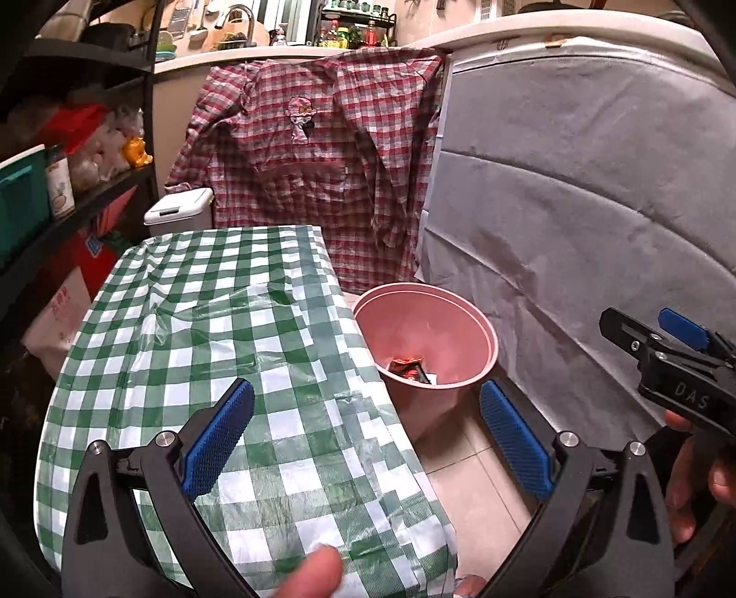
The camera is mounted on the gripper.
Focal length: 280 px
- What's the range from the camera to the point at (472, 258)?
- From the viewpoint of this photo, the point at (472, 258) is 52.0 centimetres away.
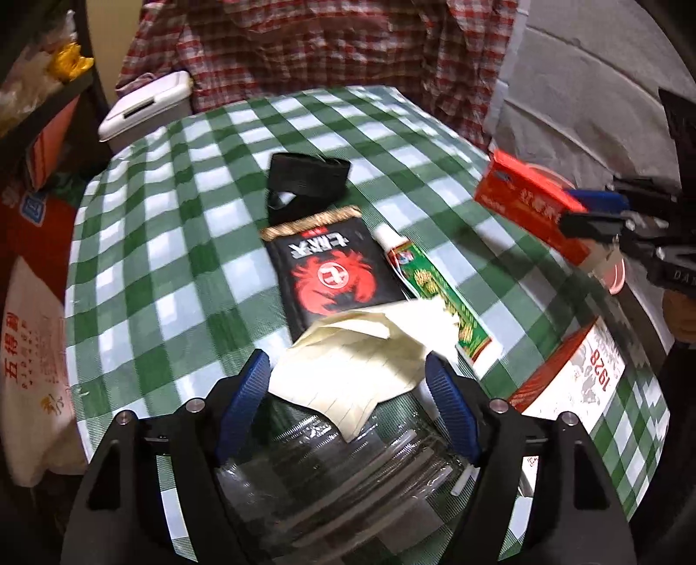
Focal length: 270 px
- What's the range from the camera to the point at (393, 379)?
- From the viewpoint of this photo, the point at (393, 379) is 12.9 centimetres away.
